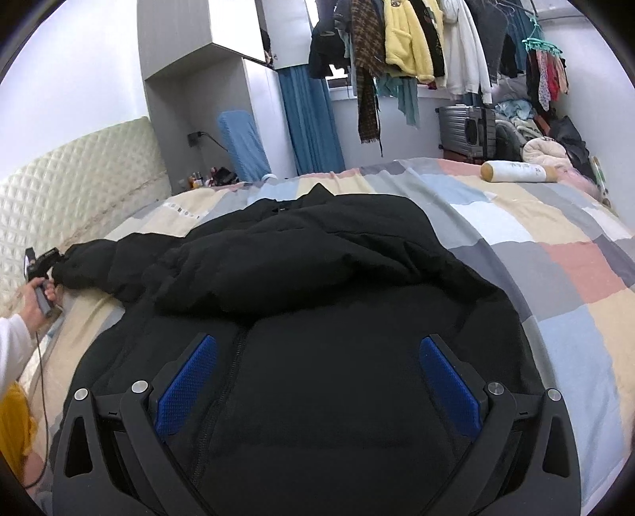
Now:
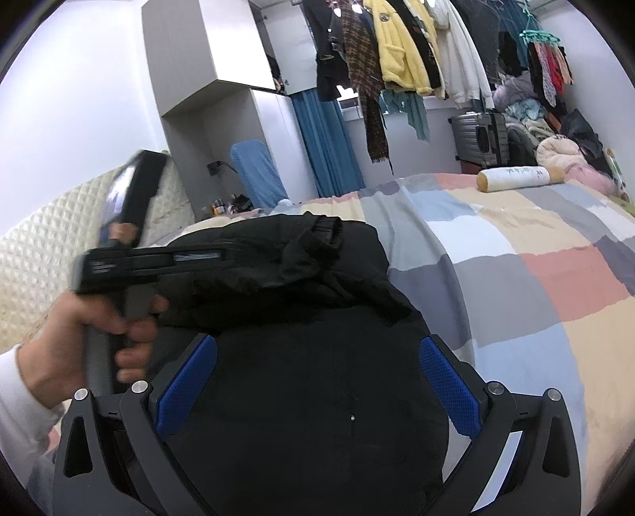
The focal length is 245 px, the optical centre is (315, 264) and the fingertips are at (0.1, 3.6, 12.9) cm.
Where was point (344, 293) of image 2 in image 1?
[414, 270]
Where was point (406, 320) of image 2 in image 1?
[489, 299]
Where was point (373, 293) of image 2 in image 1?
[444, 272]
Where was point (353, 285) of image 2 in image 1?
[422, 263]
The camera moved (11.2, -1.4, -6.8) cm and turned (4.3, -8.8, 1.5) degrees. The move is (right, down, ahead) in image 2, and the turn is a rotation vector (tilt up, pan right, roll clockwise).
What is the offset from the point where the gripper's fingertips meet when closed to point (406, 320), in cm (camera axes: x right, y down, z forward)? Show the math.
Match in image 1: (489, 299)
Lens distortion: too large to triangulate
Estimated depth ≈ 24.0 cm
Right of the camera ≈ 9.6 cm
Down from the camera ≈ 5.8 cm
Offset = (right, down, depth) - fingertips = (9.6, 5.8, 24.0) - (0.1, 3.6, 12.9) = (9.5, 2.2, 11.1) cm
Is that point where the fingertips would close? no
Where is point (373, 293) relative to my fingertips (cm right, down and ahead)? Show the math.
Match in image 1: (444, 272)
Lens distortion: too large to triangulate
Estimated depth ≈ 28.4 cm
Right of the camera ≈ 6.9 cm
Down from the camera ≈ 3.5 cm
Offset = (right, down, depth) - fingertips = (6.9, 3.5, 28.4) - (0.1, 3.6, 12.9) = (6.8, -0.1, 15.5) cm
Is that point where the fingertips would close? no
